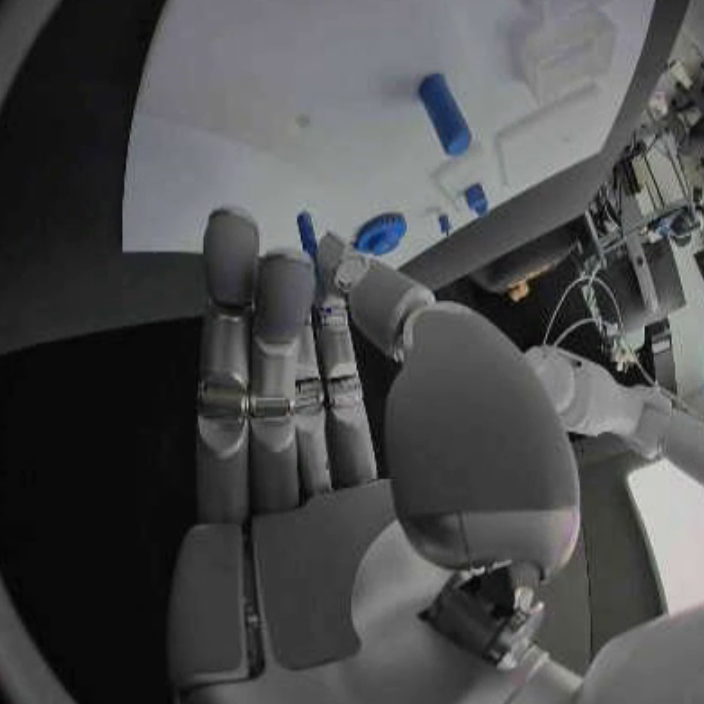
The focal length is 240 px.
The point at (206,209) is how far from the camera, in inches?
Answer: It's 5.7 in away.
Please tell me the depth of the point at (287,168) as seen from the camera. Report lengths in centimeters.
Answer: It's about 14.0 cm away.
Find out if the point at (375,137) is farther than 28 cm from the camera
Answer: no
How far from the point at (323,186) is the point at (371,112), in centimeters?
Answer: I'd say 6.4 cm.
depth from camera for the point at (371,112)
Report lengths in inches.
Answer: 4.6 in.
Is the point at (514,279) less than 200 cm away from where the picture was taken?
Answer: yes
